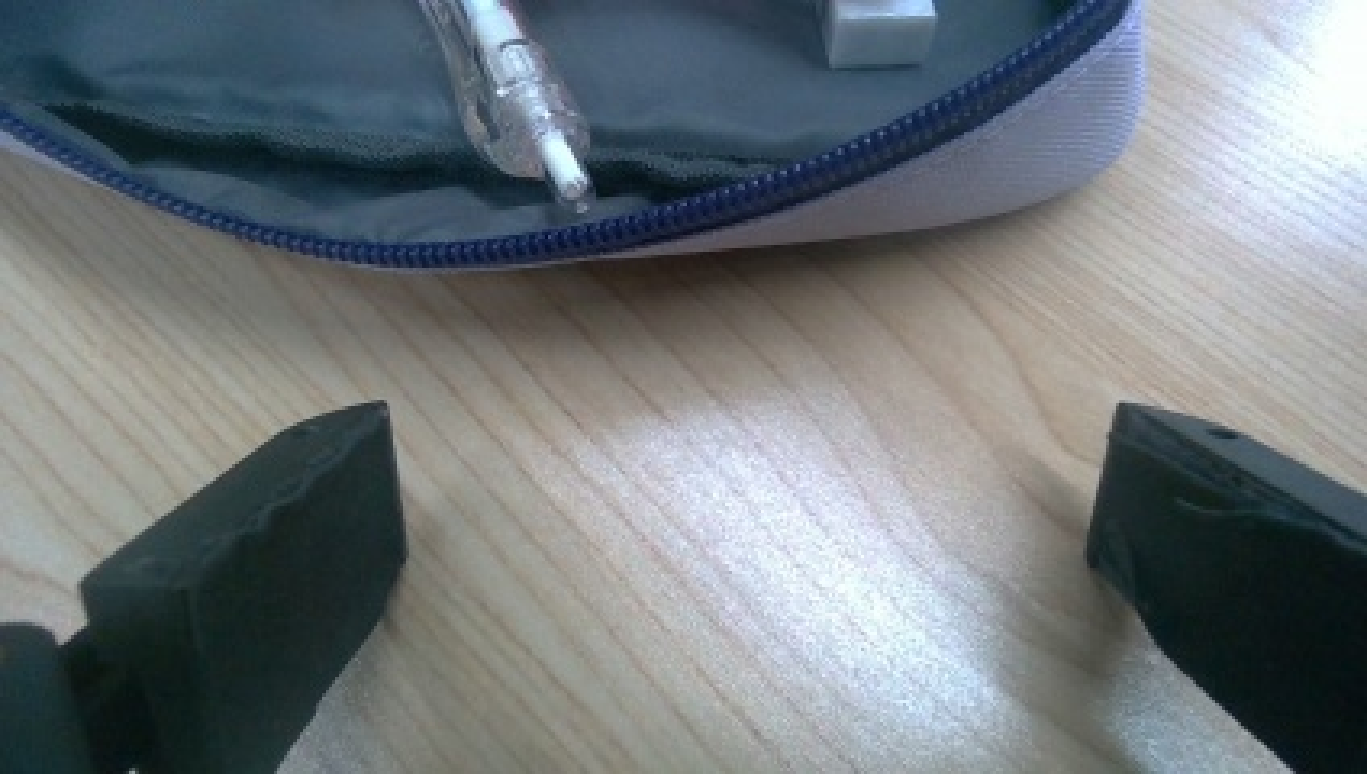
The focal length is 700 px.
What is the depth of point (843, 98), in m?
0.120
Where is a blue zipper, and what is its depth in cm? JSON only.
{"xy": [804, 182], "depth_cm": 8.7}
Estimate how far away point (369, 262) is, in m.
0.079
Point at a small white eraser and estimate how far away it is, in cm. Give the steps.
Position in the image: (897, 40)
Edges: (823, 33), (933, 33)
Apparent span = 933 − 823 = 110 px
Actual span ≈ 1.9 cm
Depth = focal length × actual span ÷ apparent span = 700 × 1.9 ÷ 110 = 12.1 cm
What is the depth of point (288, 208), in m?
0.111
